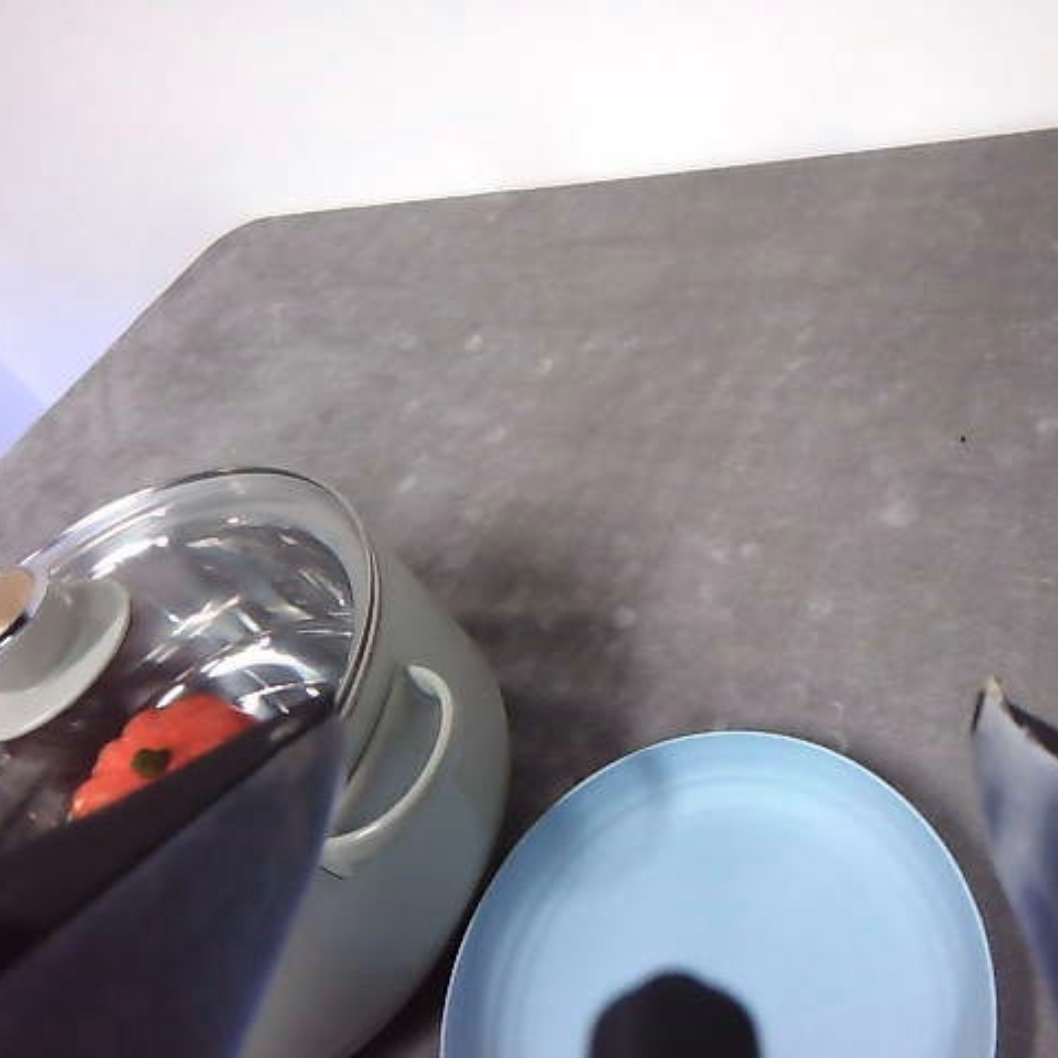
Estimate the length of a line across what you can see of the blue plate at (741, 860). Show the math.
Actual size ~ 18.8 cm
Opposite edges: (486, 894), (968, 894)
Size in pixels = 968 - 486 = 482 px
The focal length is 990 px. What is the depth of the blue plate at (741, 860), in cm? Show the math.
Distance = focal length * actual size / size in pixels = 990 * 18.8 / 482 = 38.6 cm
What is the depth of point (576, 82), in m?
0.773
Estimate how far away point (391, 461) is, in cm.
66.5
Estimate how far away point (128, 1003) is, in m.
0.085
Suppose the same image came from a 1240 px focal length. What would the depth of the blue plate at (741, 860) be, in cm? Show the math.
Distance = focal length * actual size / size in pixels = 1240 * 18.8 / 482 = 48.4 cm
